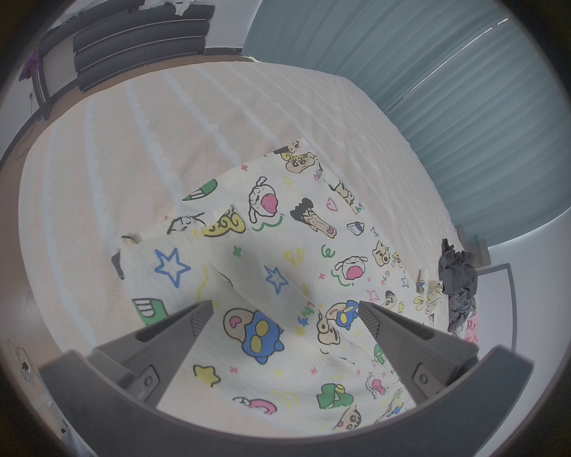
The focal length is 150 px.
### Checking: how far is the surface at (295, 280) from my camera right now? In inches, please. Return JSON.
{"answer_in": 6.0}

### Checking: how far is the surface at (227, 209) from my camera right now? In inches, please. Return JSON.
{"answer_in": 5.5}

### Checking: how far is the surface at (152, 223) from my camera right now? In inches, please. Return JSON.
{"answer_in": 4.4}

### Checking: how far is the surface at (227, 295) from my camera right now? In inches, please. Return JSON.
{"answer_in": 4.4}

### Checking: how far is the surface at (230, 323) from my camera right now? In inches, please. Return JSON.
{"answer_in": 4.2}

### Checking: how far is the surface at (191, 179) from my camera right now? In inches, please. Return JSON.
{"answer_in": 5.6}

